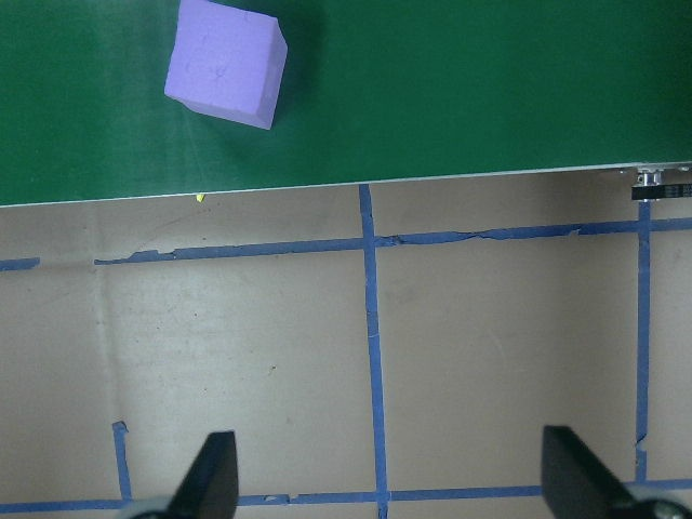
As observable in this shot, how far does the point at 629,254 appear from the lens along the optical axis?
0.440 metres

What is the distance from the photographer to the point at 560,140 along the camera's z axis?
0.358 metres

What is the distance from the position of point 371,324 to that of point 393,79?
0.213 meters

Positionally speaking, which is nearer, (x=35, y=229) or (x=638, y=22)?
(x=638, y=22)

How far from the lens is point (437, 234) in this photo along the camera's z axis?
0.444 metres

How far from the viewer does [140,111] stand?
1.205ft

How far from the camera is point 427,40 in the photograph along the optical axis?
1.163ft

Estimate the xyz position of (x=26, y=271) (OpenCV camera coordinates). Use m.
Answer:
(-0.301, 0.012, 0.464)

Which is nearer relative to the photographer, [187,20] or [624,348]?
[187,20]

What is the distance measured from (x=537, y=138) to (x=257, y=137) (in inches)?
7.96

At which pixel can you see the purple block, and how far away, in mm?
[226, 63], 320 mm

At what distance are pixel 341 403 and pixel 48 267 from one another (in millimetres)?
300

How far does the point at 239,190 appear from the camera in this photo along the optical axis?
37.0 cm

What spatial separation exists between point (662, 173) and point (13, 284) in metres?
0.573

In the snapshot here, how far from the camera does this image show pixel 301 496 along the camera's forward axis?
0.480 metres

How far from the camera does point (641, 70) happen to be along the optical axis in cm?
35.3

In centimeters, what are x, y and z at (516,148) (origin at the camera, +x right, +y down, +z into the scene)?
(11.9, -7.9, 35.9)

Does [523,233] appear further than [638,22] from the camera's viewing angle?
Yes
